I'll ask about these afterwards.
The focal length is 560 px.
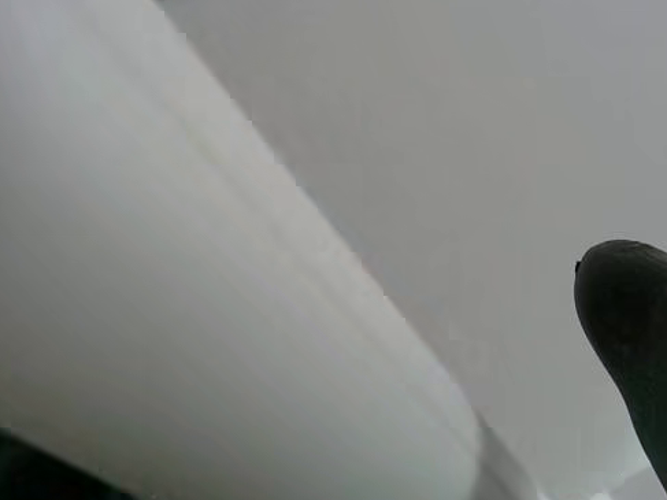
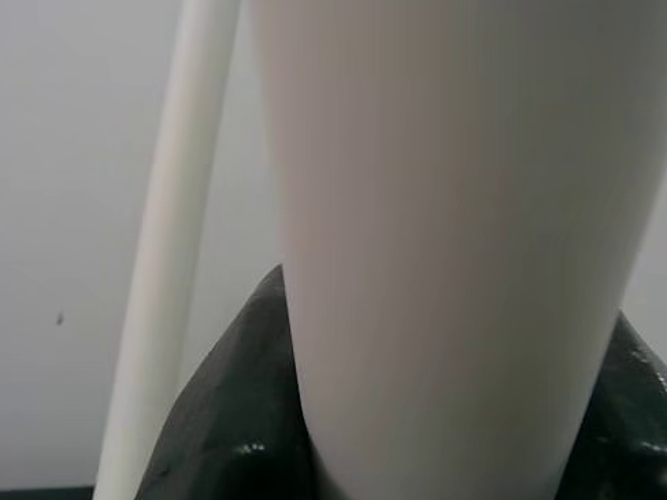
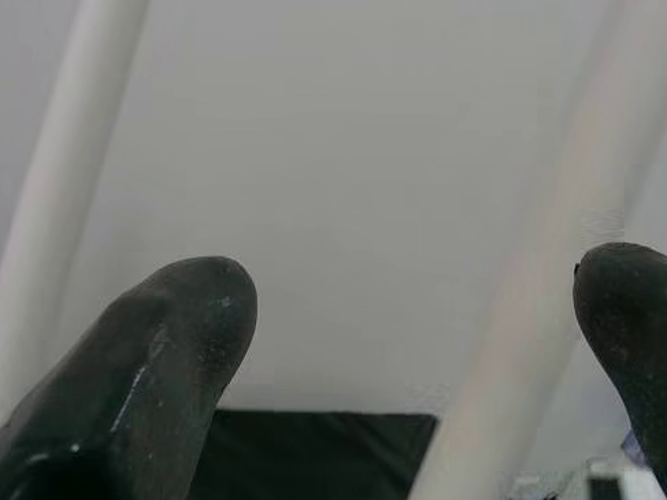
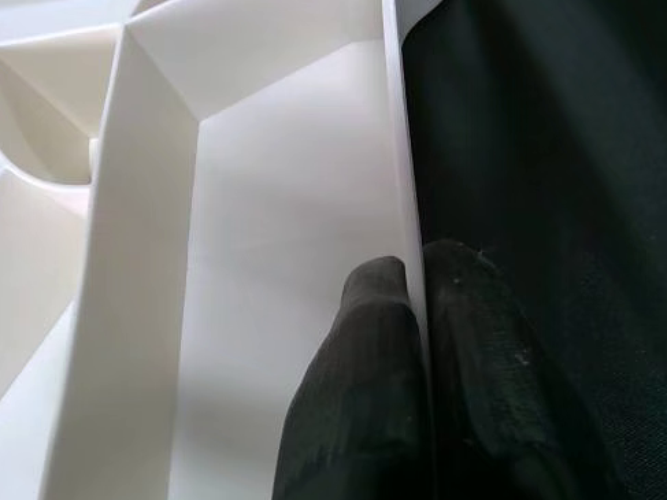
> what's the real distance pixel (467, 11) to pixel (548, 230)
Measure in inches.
2.4 inches.
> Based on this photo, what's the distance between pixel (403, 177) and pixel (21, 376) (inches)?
4.6 inches.
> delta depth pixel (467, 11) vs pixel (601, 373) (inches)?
1.5 inches.
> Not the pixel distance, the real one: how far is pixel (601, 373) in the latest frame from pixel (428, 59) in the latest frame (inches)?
3.2 inches.
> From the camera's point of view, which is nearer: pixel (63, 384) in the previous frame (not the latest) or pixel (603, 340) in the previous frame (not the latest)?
Pixel (63, 384) in the previous frame (not the latest).
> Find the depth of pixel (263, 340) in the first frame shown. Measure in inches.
3.0 inches.
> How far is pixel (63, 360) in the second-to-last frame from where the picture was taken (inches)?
2.6 inches.
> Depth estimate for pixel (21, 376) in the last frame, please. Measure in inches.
5.8 inches.
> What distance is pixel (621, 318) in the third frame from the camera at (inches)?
3.3 inches.
